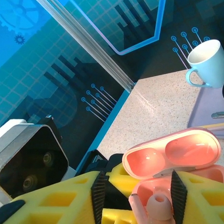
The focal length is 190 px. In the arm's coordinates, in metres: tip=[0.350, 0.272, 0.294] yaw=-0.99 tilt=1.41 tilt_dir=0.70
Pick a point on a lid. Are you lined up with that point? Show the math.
Lid: at (172, 155)
Spot straight below the gripper: (159, 196)
Offset right in the image ≈ 0.015 m
Offset up in the image ≈ 0.017 m
Image right, in the arm's axes = (cos(yaw), sin(yaw)) = (cos(-0.99), sin(-0.99)) = (0.549, -0.836)
Image up, in the arm's axes = (-sin(yaw), cos(yaw)) = (0.836, 0.549)
Move = offset right · image right + offset up · image up = 0.015 · (0.549, -0.836) + 0.017 · (0.836, 0.549) = (0.022, -0.003) m
Target = tip + move = (0.350, 0.272) + (0.022, -0.003) = (0.372, 0.269) m
Distance to move = √(0.022² + (-0.003)²) = 0.022 m
Lined up (within 0.02 m)? 0.022 ≥ 0.02, so no
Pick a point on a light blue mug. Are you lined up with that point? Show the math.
Light blue mug: at (210, 64)
Spot straight below the gripper: (159, 196)
Offset right in the image ≈ 0.078 m
Offset up in the image ≈ 0.357 m
Image right, in the arm's axes = (cos(yaw), sin(yaw)) = (cos(-0.99), sin(-0.99)) = (0.549, -0.836)
Image up, in the arm's axes = (-sin(yaw), cos(yaw)) = (0.836, 0.549)
Move = offset right · image right + offset up · image up = 0.078 · (0.549, -0.836) + 0.357 · (0.836, 0.549) = (0.341, 0.131) m
Target = tip + move = (0.350, 0.272) + (0.341, 0.131) = (0.691, 0.403) m
Distance to move = √(0.341² + 0.131²) = 0.365 m
Lined up (within 0.02 m)? 0.365 ≥ 0.02, so no
